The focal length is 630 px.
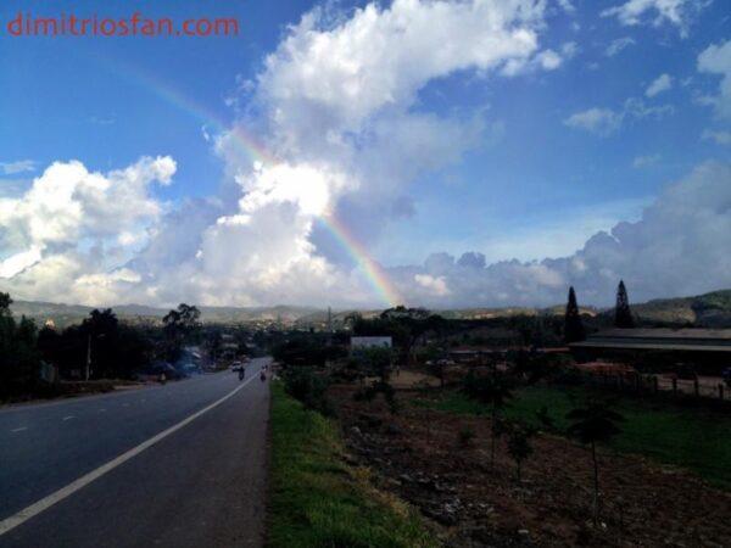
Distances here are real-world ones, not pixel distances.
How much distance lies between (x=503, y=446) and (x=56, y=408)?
1895 centimetres

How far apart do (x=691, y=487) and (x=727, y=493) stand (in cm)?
93

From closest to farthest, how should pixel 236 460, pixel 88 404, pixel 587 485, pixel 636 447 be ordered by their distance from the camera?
pixel 236 460
pixel 587 485
pixel 636 447
pixel 88 404

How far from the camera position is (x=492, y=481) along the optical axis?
1611 centimetres

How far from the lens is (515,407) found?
37969mm

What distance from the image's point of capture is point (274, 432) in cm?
1858

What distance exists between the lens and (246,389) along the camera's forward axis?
50719 millimetres

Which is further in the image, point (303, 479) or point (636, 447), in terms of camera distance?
point (636, 447)

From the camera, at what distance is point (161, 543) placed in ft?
21.9

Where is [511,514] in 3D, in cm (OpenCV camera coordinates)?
(289, 478, 1242)

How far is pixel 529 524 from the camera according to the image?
11898mm

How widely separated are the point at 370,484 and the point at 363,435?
12.8 m

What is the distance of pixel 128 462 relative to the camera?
1218 cm

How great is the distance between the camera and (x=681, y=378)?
2112 inches

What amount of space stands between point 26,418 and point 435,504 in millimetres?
16158

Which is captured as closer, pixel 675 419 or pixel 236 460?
pixel 236 460

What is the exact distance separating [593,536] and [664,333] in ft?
238

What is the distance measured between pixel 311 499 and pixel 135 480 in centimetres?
341

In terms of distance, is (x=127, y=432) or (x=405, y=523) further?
(x=127, y=432)

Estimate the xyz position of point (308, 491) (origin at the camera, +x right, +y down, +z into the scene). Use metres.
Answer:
(-0.85, 3.26, 9.38)

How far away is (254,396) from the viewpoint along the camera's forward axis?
40.7m

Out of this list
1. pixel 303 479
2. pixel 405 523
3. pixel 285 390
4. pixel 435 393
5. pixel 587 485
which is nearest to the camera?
pixel 405 523

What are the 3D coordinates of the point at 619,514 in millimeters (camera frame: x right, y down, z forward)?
(5725, 5423, 14094)
